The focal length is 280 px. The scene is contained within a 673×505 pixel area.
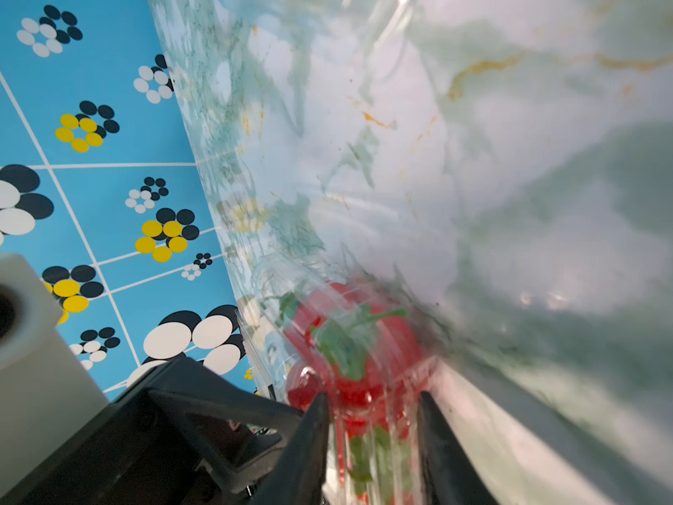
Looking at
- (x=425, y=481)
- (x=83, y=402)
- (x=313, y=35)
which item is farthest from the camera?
(x=83, y=402)

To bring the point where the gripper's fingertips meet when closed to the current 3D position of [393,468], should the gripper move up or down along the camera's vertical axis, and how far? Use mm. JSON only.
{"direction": "down", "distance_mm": 21}

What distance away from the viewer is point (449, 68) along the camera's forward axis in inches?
2.64

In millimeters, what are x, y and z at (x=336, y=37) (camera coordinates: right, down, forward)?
(0, -71, 98)

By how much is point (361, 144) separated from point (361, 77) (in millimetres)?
20

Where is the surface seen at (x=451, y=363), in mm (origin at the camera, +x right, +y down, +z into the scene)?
(41, 36, 96)

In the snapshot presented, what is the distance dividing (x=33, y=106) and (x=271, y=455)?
52.3 cm

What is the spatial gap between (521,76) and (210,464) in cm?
19.0

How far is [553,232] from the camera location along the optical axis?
5.8 cm

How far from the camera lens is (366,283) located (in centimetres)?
12.5

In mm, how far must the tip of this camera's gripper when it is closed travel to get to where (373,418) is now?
4

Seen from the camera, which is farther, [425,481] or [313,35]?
[313,35]

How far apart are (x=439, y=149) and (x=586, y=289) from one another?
0.154ft

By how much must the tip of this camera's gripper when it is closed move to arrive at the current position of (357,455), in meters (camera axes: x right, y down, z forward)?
(-0.003, 0.015, 0.000)

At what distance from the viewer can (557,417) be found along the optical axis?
69mm

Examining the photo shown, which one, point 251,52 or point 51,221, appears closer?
point 251,52

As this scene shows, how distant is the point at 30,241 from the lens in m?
0.450

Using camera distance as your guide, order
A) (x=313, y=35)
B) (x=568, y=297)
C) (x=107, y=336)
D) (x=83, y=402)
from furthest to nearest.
(x=107, y=336), (x=83, y=402), (x=313, y=35), (x=568, y=297)

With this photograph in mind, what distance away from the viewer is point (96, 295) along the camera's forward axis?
0.518m

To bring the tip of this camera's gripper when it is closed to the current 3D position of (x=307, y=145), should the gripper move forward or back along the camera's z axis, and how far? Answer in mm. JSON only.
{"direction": "forward", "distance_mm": 41}

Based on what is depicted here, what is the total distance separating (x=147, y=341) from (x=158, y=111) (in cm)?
39.7

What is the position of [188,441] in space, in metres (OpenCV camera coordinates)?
(-0.071, 0.086, 0.148)

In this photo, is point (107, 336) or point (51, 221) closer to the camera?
point (51, 221)

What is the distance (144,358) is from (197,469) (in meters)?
0.549

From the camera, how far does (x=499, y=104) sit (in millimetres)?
59

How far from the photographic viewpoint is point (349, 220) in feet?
0.408

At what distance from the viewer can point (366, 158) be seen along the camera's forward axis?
102mm
